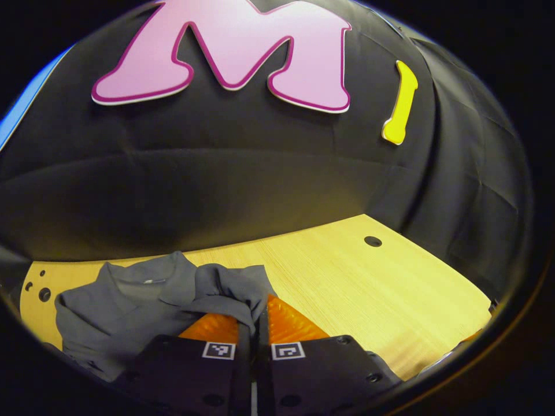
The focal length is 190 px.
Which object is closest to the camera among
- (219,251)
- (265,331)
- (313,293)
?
(265,331)

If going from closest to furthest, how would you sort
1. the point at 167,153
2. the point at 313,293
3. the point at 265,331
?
the point at 265,331 → the point at 167,153 → the point at 313,293

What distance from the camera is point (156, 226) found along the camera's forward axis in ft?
0.79

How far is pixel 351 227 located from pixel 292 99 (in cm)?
42.2

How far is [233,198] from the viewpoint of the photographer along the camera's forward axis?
0.28 meters

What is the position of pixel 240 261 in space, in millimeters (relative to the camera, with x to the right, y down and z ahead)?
(-69, 116, 332)

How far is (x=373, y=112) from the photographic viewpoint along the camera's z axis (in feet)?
0.99

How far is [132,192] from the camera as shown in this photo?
184 mm

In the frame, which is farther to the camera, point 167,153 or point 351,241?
point 351,241

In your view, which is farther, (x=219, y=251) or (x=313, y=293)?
(x=219, y=251)

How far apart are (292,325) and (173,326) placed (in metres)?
0.20

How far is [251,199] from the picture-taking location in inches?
11.88

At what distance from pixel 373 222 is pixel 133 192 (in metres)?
0.64

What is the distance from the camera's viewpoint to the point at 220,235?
0.32m

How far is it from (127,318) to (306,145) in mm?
421

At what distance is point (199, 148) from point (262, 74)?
13.6cm

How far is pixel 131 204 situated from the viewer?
0.19 meters

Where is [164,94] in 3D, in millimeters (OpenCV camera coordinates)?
(-111, -137, 130)

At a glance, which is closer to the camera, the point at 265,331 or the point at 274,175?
the point at 265,331

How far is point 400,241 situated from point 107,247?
0.72m

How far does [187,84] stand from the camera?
13.9cm

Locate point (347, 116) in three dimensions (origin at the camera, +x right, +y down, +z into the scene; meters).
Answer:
(0.130, -0.184, 0.276)

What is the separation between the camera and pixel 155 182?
0.643 feet
